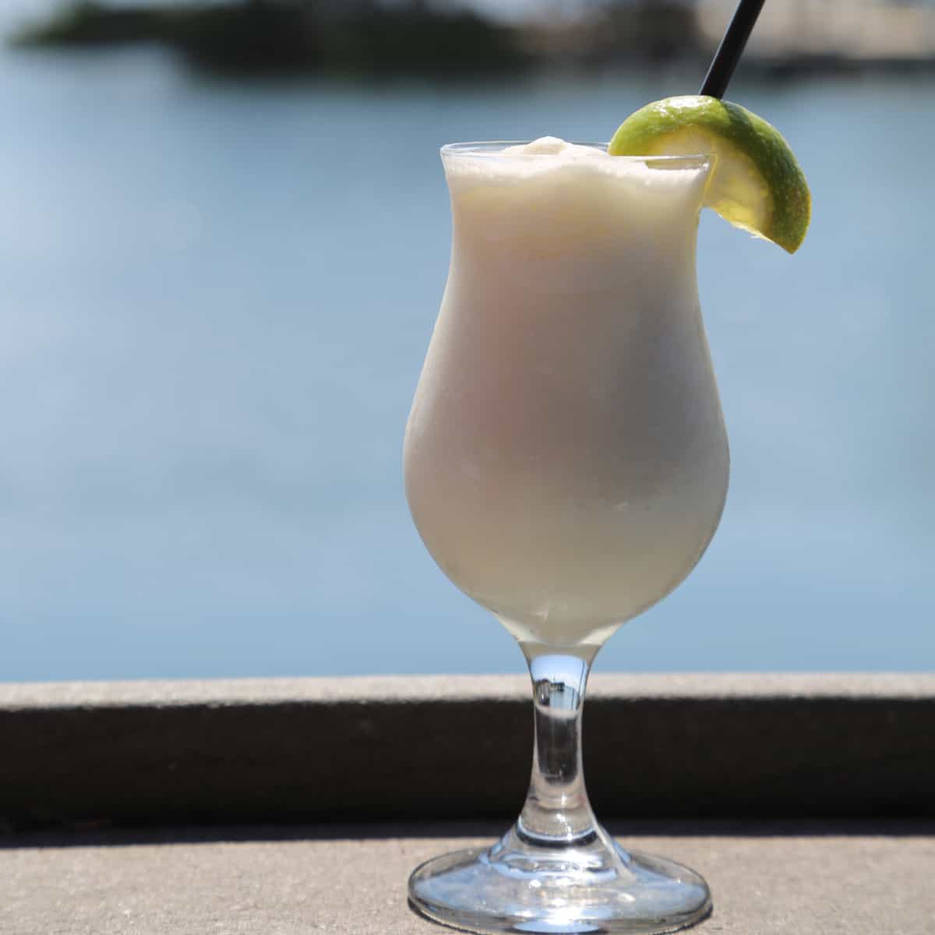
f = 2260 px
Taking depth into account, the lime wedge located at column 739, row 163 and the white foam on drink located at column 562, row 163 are 0.045m apart.
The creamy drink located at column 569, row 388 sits 0.518m from the camera.
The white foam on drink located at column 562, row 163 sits 0.519m from the camera.
